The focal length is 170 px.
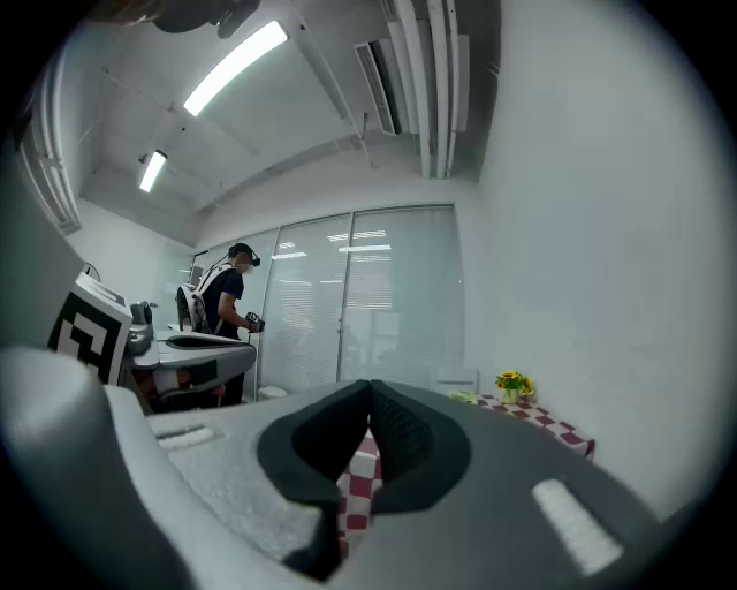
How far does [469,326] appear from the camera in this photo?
1.29 m

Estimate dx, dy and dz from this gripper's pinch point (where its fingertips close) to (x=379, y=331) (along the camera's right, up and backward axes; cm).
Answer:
(8.5, -26.1, -140.5)

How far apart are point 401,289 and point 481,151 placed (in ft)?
5.38

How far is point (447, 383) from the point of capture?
1198 millimetres

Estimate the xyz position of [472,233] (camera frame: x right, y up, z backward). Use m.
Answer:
(0.942, 0.575, -1.425)

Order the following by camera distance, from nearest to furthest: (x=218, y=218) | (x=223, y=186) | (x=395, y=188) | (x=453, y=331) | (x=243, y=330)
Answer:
(x=453, y=331), (x=395, y=188), (x=243, y=330), (x=223, y=186), (x=218, y=218)

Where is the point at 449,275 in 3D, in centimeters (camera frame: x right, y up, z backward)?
(69.0, 17.2, -143.8)

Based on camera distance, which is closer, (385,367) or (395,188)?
(385,367)

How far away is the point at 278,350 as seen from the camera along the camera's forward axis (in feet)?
5.79

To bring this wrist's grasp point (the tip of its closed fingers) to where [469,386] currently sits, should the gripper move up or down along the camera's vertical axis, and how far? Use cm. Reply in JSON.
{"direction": "down", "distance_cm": 65.0}

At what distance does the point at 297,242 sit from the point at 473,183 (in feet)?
6.94

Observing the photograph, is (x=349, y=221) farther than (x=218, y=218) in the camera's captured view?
No

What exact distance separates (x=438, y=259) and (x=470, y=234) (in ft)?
1.31

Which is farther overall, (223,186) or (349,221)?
(223,186)

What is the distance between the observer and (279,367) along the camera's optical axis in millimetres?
1724

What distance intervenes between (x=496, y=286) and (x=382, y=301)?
965 mm

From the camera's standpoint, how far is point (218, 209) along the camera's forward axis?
2.98 m

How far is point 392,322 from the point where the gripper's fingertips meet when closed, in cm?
141.5

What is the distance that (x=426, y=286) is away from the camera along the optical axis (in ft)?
4.84

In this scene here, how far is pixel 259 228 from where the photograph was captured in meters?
2.27

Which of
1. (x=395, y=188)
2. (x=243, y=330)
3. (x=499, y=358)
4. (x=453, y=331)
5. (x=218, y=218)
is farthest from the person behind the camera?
(x=218, y=218)

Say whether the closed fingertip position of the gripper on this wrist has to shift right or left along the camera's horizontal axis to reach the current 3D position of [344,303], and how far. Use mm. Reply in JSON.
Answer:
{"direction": "left", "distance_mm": 239}

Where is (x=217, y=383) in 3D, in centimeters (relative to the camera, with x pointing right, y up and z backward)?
(-13.5, -7.7, -11.4)

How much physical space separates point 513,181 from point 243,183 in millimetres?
4045

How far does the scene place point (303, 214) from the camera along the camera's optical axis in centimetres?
205.3

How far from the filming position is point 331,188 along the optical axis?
2.02 meters

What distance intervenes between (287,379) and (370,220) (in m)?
1.93
